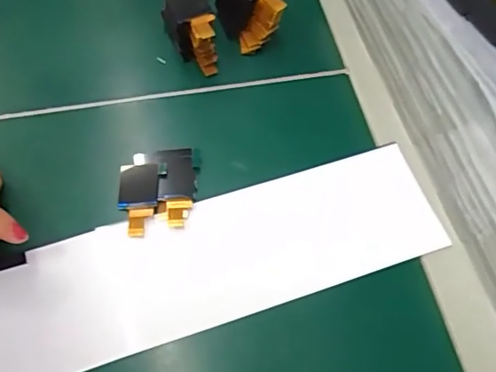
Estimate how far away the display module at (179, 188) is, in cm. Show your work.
Edge pixels: (176, 148), (181, 227)
Physical size ~ 5.4 cm
Size in pixels = sqrt((181 - 176)**2 + (227 - 148)**2) = 79 px
Focal length ~ 500 px
Depth = focal length * physical size / size in pixels = 500 * 5.4 / 79 = 34.2 cm
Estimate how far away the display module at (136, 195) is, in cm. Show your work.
Edge pixels: (140, 164), (136, 237)
Physical size ~ 4.9 cm
Size in pixels = sqrt((140 - 136)**2 + (237 - 164)**2) = 73 px
Depth = focal length * physical size / size in pixels = 500 * 4.9 / 73 = 33.6 cm
